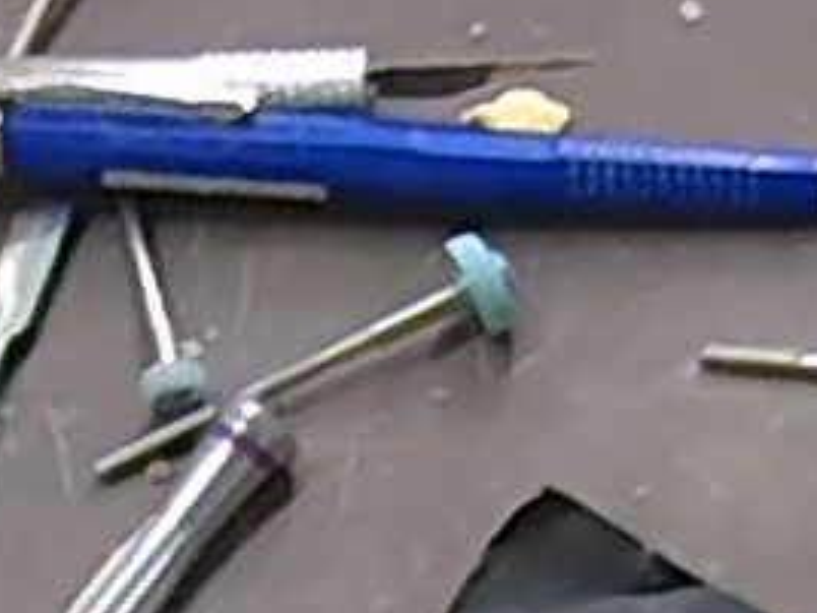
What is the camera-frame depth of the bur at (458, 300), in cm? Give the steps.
Opposite edges: (94, 467), (516, 316)
True size across the line of sight ≈ 4.7 cm
Apparent size = √((516 − 94)² + (467 − 316)²) = 448 px
Focal length ≈ 2060 px
Depth = focal length × true size / apparent size = 2060 × 4.7 / 448 = 21.6 cm
